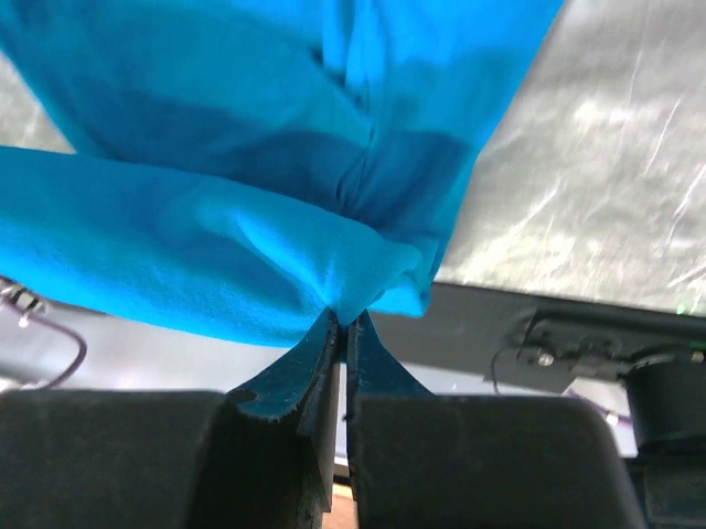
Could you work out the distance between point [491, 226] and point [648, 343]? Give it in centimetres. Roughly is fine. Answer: 14 cm
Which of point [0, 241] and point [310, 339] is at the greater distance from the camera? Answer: point [0, 241]
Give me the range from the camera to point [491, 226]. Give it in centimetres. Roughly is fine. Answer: 25 cm
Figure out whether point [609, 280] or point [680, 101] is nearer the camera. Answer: point [680, 101]
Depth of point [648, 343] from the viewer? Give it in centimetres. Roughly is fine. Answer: 28 cm
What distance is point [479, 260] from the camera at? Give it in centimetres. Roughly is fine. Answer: 27 cm
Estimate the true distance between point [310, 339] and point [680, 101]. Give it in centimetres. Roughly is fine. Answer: 18 cm
